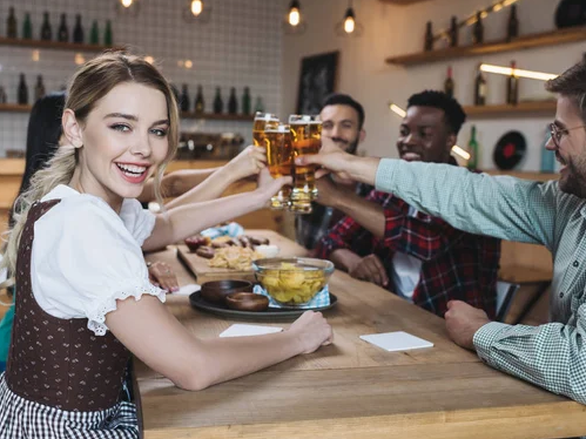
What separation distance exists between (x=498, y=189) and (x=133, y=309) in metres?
1.15

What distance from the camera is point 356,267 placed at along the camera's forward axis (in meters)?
2.28

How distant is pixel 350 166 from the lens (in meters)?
2.04

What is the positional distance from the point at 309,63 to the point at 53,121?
4.68 metres

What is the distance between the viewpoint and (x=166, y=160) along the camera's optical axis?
1581mm

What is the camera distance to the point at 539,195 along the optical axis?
181cm

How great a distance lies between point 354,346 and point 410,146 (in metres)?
1.48

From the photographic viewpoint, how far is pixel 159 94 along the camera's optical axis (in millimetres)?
1399

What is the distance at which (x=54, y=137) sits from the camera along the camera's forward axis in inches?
85.9

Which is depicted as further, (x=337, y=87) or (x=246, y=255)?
(x=337, y=87)

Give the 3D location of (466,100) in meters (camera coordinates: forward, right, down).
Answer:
(4.57, 1.19, -0.82)

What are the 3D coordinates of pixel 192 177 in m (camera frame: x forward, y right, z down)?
(2.87, -0.44, -0.18)

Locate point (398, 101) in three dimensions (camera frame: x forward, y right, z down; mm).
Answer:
(5253, 835, -933)

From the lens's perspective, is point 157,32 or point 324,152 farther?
point 157,32

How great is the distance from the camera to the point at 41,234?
122cm

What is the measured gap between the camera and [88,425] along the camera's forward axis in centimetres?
129

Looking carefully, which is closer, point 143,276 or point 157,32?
point 143,276

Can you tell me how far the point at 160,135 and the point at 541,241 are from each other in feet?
3.56

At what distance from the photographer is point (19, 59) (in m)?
6.30

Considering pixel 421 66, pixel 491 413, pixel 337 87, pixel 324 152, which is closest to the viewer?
pixel 491 413

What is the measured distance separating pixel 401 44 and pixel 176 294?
12.7 feet

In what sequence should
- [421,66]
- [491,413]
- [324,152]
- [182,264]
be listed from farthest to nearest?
[421,66] → [182,264] → [324,152] → [491,413]

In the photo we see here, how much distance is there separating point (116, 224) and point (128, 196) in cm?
20
